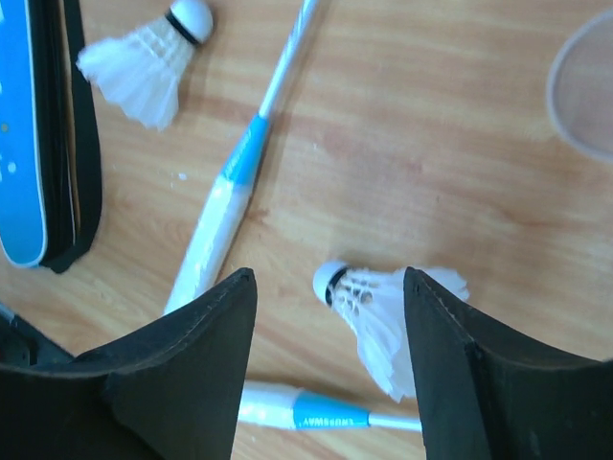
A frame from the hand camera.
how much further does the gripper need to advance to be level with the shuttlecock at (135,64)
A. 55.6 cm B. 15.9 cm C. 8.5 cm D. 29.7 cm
B
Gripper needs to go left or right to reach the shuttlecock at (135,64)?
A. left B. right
A
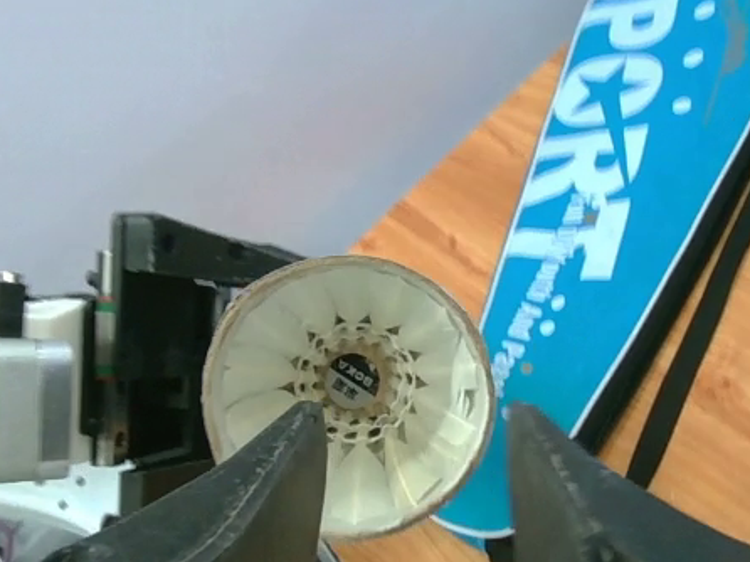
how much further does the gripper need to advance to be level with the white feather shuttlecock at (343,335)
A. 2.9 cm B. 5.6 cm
A
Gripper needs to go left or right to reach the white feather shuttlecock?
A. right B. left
B
